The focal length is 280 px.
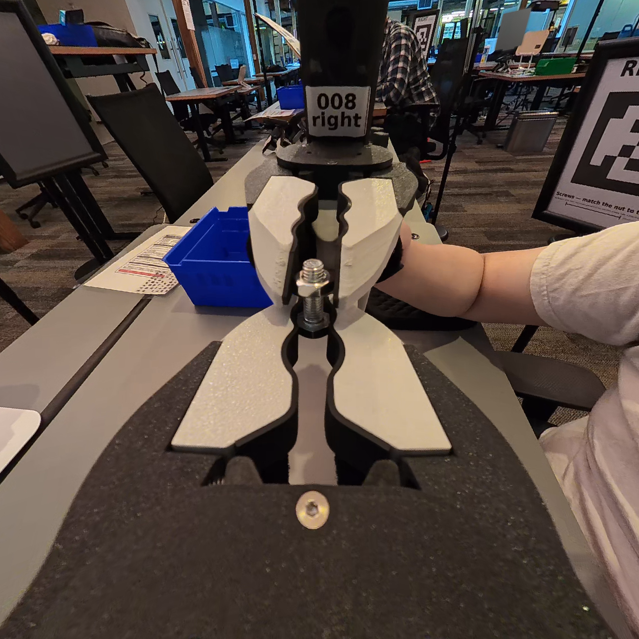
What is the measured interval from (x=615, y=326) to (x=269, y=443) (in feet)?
1.196

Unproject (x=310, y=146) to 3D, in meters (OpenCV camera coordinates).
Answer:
(-0.006, -0.115, 0.182)

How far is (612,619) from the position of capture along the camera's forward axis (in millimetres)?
215

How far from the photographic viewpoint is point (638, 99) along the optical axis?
0.465m

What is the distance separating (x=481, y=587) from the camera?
0.042 metres

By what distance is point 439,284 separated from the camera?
35.1 cm

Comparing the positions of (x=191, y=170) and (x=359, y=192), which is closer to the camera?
(x=359, y=192)

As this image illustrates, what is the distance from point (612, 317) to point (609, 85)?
0.517m

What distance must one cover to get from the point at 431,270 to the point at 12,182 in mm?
906

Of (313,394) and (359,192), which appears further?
(313,394)

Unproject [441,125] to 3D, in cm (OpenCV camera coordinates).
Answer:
(83.8, -133.6, 189.5)

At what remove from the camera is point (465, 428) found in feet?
0.227

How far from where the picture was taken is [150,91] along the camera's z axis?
3.642 feet

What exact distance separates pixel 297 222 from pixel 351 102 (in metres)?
0.109

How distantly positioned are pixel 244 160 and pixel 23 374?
4.203 feet

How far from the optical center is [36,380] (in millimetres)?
393

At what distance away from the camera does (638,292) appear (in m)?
0.248

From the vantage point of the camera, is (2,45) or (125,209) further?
(125,209)

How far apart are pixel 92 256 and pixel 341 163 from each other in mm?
2697

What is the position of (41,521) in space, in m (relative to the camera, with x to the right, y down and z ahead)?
(-0.271, 0.196, 0.271)

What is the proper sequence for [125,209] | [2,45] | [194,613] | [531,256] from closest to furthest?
[194,613] → [531,256] → [2,45] → [125,209]

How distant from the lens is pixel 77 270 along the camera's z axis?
1.827 metres

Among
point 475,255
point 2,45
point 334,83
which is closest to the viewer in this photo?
point 334,83
